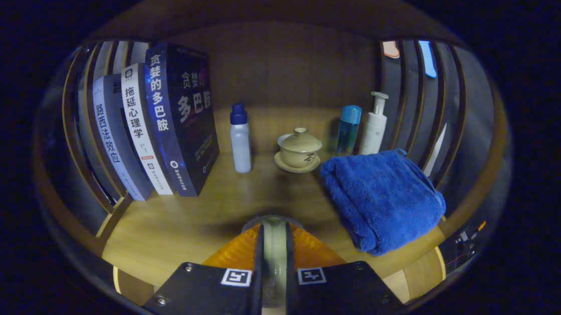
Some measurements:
Which sits closer to the camera, the blue-capped bottle located at (349, 128) or the folded blue towel located at (383, 198), in this frame? the folded blue towel
Which of the wooden counter located at (178, 223) or the white pump bottle located at (374, 125) is the shorter distance from the camera? the wooden counter
how much deeper in the frame is pixel (272, 147) than pixel (411, 166)
(Unit: centimeters) approx. 16.9 cm
The dark blue cap located at (238, 117): less than 12 cm from camera? no
Could you check if pixel (245, 83) is closer to the camera than 10 cm? no
Distance of pixel (402, 132) from the lens, in centimeters? approx. 27.4 cm
